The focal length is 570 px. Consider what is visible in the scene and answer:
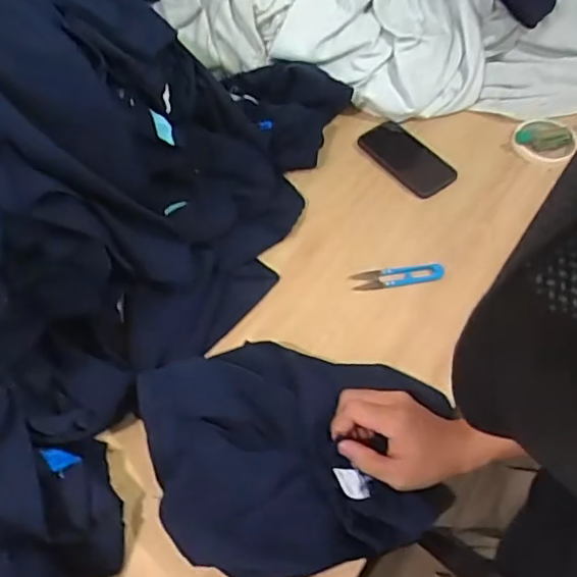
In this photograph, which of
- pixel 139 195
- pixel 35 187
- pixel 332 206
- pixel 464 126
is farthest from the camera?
pixel 464 126

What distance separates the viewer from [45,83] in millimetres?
554

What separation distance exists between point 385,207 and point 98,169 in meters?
0.407

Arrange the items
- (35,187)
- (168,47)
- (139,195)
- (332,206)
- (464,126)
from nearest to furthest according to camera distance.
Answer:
(35,187) → (139,195) → (168,47) → (332,206) → (464,126)

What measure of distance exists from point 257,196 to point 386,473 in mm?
414

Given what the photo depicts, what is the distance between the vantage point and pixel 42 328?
558mm

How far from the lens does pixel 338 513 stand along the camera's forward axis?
0.533m

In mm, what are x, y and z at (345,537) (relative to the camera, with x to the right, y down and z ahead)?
(53, 233, 533)

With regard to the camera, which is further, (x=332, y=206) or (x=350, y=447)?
(x=332, y=206)

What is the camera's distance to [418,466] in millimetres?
549

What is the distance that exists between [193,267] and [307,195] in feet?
0.718

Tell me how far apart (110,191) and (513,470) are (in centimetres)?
52.3

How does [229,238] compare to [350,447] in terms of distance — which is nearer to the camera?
[350,447]

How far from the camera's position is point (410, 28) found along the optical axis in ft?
2.898

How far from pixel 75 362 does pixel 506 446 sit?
448 millimetres

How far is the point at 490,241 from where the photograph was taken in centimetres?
77.2

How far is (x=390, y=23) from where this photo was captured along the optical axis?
34.69 inches

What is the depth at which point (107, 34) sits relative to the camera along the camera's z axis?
679 millimetres

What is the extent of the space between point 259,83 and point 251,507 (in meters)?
0.641

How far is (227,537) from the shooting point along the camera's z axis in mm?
533

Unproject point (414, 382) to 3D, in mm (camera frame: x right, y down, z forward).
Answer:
(144, 108, 651)

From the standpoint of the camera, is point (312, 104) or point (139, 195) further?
point (312, 104)

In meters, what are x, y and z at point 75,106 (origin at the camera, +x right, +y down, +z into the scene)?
(-0.217, -0.186, 0.581)
